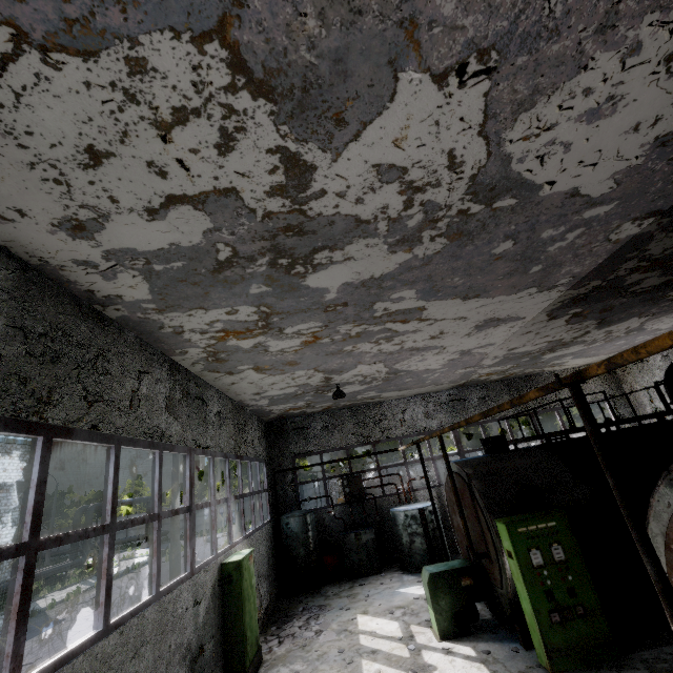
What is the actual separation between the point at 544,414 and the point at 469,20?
3802 centimetres

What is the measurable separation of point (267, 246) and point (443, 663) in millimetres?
8960

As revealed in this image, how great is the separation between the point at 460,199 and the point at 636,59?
6.04ft

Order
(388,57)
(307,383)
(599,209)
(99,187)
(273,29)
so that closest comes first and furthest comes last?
(273,29)
(388,57)
(99,187)
(599,209)
(307,383)

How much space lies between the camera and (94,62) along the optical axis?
7.72ft

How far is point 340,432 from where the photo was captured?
16469 mm

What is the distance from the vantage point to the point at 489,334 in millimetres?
9820

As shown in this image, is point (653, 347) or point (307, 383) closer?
point (653, 347)

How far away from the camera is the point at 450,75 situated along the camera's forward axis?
9.36ft

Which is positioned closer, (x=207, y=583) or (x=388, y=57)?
(x=388, y=57)

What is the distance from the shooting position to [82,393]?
4527 millimetres

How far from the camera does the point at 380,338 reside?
847 centimetres

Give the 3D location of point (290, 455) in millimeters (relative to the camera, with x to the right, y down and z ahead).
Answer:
(-2190, 5714, 16109)

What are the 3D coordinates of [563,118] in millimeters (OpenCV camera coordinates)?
(2316, -2230, 3439)

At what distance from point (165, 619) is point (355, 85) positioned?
7.87 meters

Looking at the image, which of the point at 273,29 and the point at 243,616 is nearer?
the point at 273,29

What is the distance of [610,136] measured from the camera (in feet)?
12.3

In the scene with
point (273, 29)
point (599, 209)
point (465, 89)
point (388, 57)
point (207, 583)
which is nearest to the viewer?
point (273, 29)

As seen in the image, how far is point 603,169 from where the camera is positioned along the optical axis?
4.24 meters

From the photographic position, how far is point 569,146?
380 cm

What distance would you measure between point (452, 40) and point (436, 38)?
0.45 feet

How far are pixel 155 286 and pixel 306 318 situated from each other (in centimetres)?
275

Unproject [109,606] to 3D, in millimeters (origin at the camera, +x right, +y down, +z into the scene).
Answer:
(-2986, 3554, 4434)
